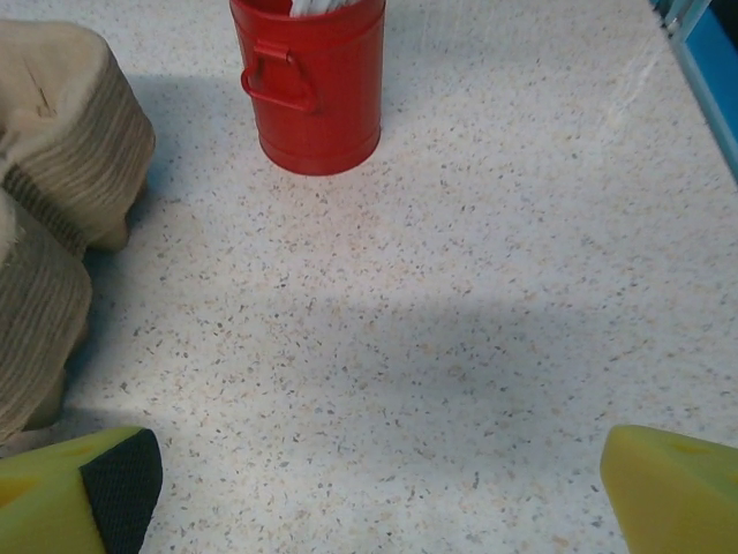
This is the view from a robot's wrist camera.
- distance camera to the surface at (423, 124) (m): 0.347
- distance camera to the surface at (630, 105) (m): 0.361
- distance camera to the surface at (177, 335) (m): 0.258
